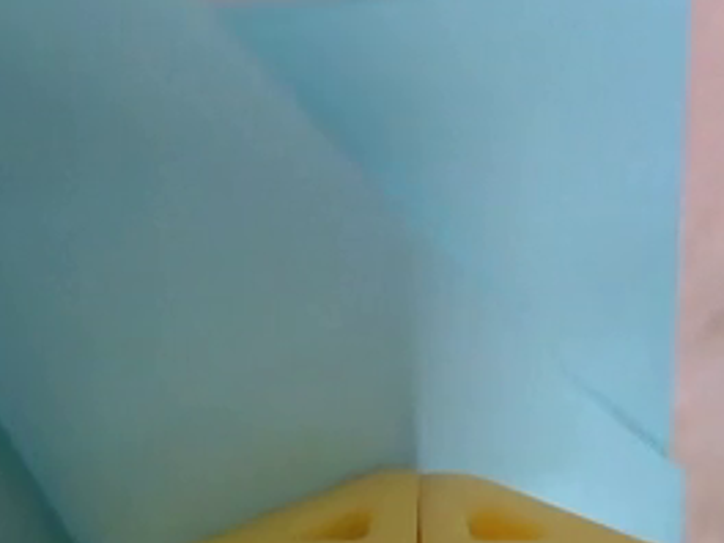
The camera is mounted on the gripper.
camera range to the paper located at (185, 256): 77 mm
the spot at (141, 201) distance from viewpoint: 74 mm
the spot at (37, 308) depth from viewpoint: 72 mm
